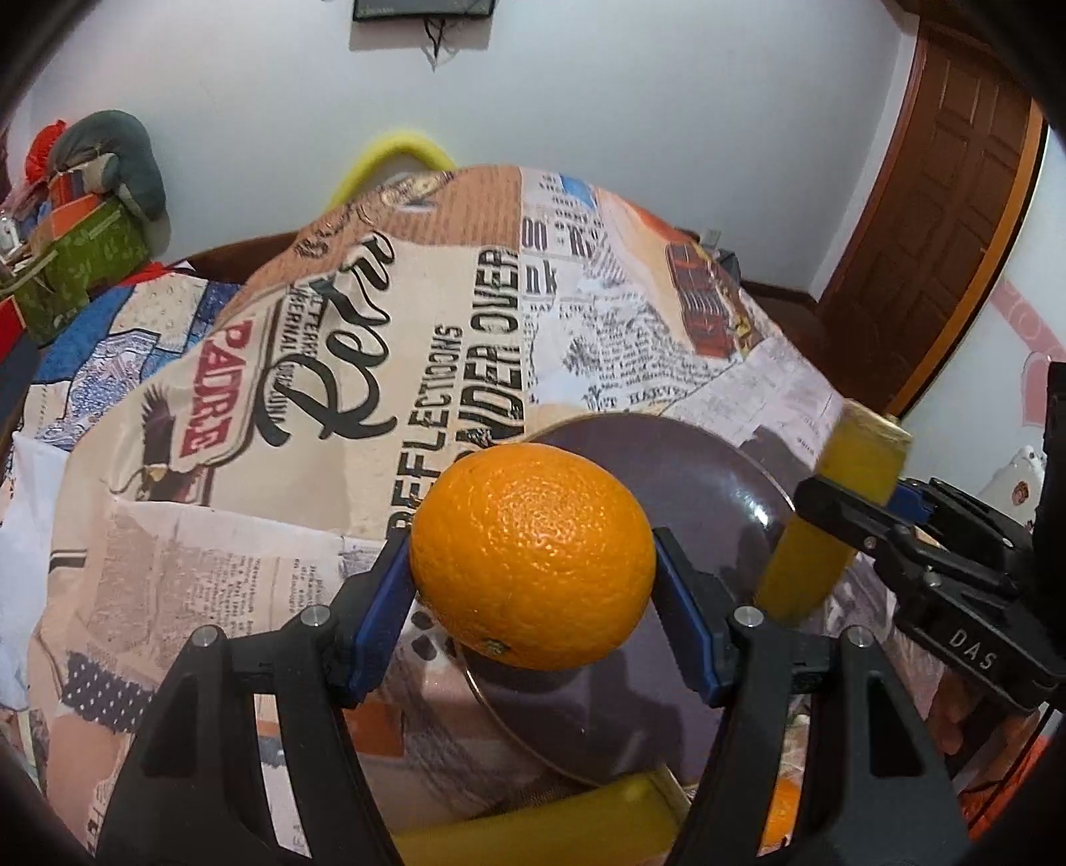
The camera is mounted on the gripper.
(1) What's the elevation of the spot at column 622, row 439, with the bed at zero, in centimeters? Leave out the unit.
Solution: 1.6
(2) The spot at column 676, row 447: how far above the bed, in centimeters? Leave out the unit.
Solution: 1.8
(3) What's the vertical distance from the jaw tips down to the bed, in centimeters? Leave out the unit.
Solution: 5.6
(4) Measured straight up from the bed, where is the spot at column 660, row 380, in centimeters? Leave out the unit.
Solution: 0.0
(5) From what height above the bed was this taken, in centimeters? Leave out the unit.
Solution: 17.5
